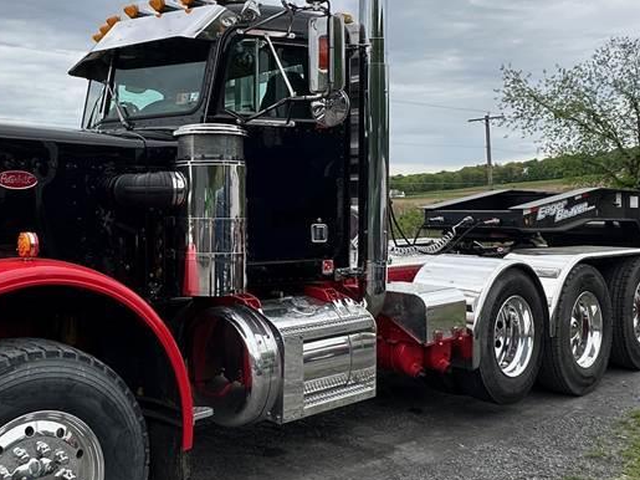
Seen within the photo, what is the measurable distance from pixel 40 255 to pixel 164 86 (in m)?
1.33

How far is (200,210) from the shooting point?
3638 millimetres

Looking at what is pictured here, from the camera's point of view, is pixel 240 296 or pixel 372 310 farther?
pixel 372 310

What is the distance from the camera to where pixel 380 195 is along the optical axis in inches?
188

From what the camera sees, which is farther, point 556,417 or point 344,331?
point 556,417

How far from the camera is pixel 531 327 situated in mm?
6048

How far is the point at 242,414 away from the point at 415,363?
1669 mm

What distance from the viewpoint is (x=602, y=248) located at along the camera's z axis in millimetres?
7693

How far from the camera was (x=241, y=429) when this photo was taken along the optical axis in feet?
17.0

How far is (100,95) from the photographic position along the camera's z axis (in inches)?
176

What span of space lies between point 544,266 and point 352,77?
266 cm

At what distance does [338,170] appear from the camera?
15.6 ft

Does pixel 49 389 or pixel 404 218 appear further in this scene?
pixel 404 218

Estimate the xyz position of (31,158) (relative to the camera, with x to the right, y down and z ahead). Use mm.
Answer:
(-1344, -378, 3269)

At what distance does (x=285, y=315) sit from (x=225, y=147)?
1.09 metres

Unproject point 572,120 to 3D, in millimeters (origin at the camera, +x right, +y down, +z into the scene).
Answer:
(6948, -3408, 21838)

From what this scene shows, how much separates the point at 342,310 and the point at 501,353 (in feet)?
6.05

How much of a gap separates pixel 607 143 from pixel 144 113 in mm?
20060

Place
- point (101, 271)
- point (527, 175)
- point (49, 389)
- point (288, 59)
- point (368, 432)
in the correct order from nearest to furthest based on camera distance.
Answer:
point (49, 389) → point (101, 271) → point (288, 59) → point (368, 432) → point (527, 175)

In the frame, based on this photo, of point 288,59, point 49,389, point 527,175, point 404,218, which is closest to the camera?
point 49,389

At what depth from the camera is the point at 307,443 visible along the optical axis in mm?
4958

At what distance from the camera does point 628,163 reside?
72.5 feet

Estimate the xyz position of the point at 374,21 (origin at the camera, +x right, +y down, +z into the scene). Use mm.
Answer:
(332, -1368, 4644)
